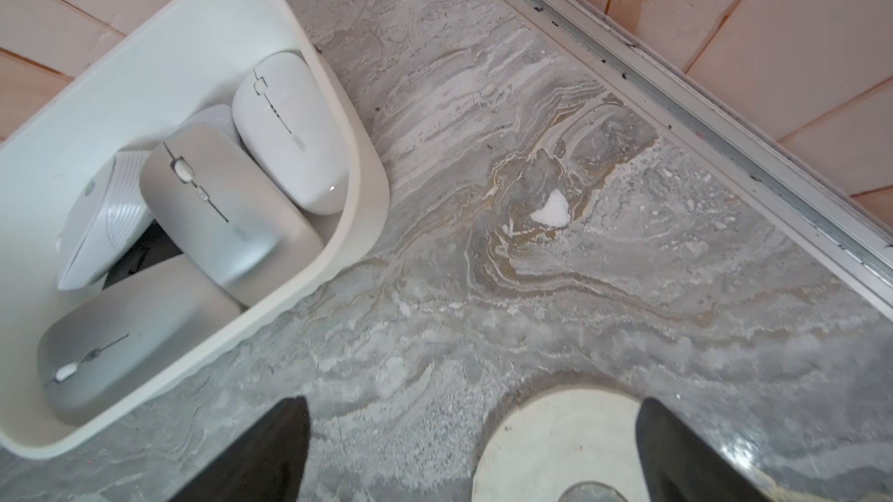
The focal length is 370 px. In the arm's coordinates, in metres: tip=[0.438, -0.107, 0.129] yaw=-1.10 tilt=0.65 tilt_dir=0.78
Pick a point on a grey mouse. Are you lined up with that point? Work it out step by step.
Grey mouse: pixel (216, 201)
Spot straight below the gripper: (522, 336)
Error right in the picture ≈ -0.160 m
Error up in the picture ≈ 0.068 m
Picture right, in the arm's axes = (cos(yaw), sin(yaw)) = (cos(-1.10), sin(-1.10)) = (0.454, -0.891)
Picture up, in the arm's axes = (-sin(yaw), cos(yaw)) = (0.891, 0.454)
Move = error right × picture right + error up × picture up = -0.160 × (0.454, -0.891) + 0.068 × (0.891, 0.454) = (-0.012, 0.173) m
New position = tip + move = (0.438, -0.107) + (-0.012, 0.173) = (0.426, 0.066) m
Length of the move = √((-0.012)² + 0.173²) = 0.173 m
Lined up (within 0.02 m)? 0.173 ≥ 0.02, so no
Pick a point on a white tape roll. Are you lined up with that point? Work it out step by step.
White tape roll: pixel (559, 453)
Spot straight below the gripper: (522, 336)
Error right in the picture ≈ 0.019 m
Error up in the picture ≈ -0.052 m
Picture right, in the arm's axes = (cos(yaw), sin(yaw)) = (cos(-1.10), sin(-1.10)) = (0.454, -0.891)
Picture up, in the arm's axes = (-sin(yaw), cos(yaw)) = (0.891, 0.454)
Move = error right × picture right + error up × picture up = 0.019 × (0.454, -0.891) + (-0.052) × (0.891, 0.454) = (-0.038, -0.041) m
New position = tip + move = (0.438, -0.107) + (-0.038, -0.041) = (0.400, -0.148) m
Length of the move = √((-0.038)² + (-0.041)²) = 0.056 m
Lined up (within 0.02 m)? 0.056 ≥ 0.02, so no
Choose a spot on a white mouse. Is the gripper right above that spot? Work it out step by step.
White mouse: pixel (290, 133)
Spot straight below the gripper: (522, 336)
Error right in the picture ≈ -0.127 m
Error up in the picture ≈ 0.106 m
Picture right, in the arm's axes = (cos(yaw), sin(yaw)) = (cos(-1.10), sin(-1.10)) = (0.454, -0.891)
Picture up, in the arm's axes = (-sin(yaw), cos(yaw)) = (0.891, 0.454)
Move = error right × picture right + error up × picture up = -0.127 × (0.454, -0.891) + 0.106 × (0.891, 0.454) = (0.037, 0.161) m
New position = tip + move = (0.438, -0.107) + (0.037, 0.161) = (0.475, 0.054) m
Length of the move = √(0.037² + 0.161²) = 0.165 m
Lined up (within 0.02 m)? 0.165 ≥ 0.02, so no
